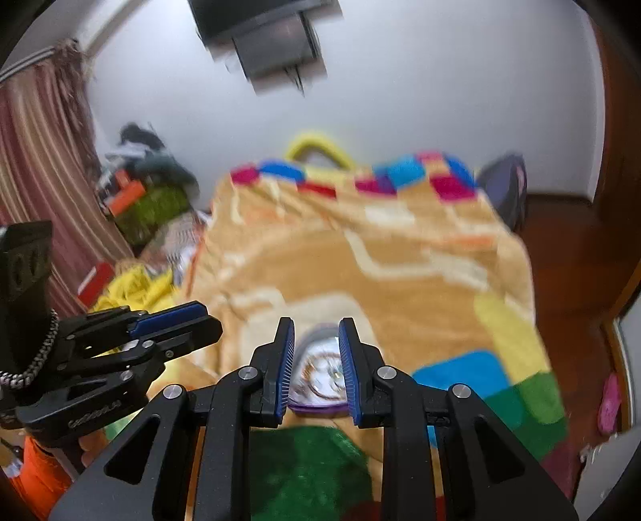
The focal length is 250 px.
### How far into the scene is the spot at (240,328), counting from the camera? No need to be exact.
Approximately 0.33 m

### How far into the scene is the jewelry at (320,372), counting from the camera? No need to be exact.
Approximately 0.24 m

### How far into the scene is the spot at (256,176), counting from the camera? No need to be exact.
Approximately 0.66 m

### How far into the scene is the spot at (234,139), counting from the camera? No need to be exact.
Approximately 1.36 m

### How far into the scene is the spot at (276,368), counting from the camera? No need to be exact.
Approximately 0.08 m

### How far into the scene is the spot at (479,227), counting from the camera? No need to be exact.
Approximately 0.44 m

